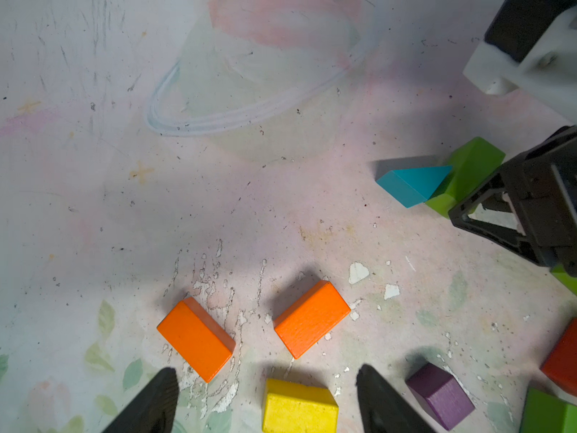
> depth of pixel (71, 380)
I need it in cm. Use a full sentence.
From the viewpoint of this photo, pixel (71, 380) is 19.4 cm away.
> Which sits closer to the camera, pixel (106, 203) or the yellow brick near (298, 406), in this frame? Use a full sentence.
Between pixel (106, 203) and the yellow brick near (298, 406), the one closer to the camera is the yellow brick near (298, 406).
> Tell me the distance from the viewpoint to pixel (353, 40). I need it in cm. Use a full sentence.
The distance between the lens and pixel (353, 40) is 27.2 cm.
> Depth ordering question: pixel (153, 147) in front of pixel (318, 17) relative to the camera? (yes/no)
Yes
> What distance is pixel (149, 62) from the camera at (cm)? Use a full sentence.
The photo places pixel (149, 62) at a depth of 24.8 cm.
> Check: pixel (459, 234) nearer than 50 cm to camera? (yes/no)
Yes
> Estimate the true distance between pixel (106, 203) and the yellow brick near (298, 406). I need it in cm. Use a full sentence.
The vector from pixel (106, 203) to the yellow brick near (298, 406) has a length of 24.1 cm.
